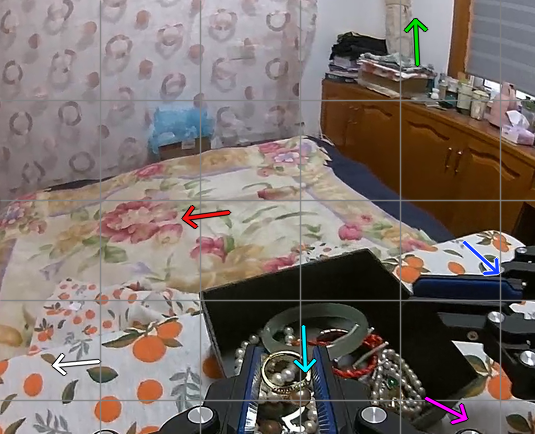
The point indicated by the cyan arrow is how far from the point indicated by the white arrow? about 199 millimetres
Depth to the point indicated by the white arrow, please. about 195 millimetres
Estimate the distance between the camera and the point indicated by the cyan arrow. about 173 millimetres
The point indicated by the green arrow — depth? about 1646 millimetres
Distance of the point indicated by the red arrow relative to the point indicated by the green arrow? about 1904 millimetres
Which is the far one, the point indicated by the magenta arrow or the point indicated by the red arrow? the point indicated by the red arrow
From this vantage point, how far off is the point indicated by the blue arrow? about 132 millimetres
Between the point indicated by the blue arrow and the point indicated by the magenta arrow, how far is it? about 116 millimetres
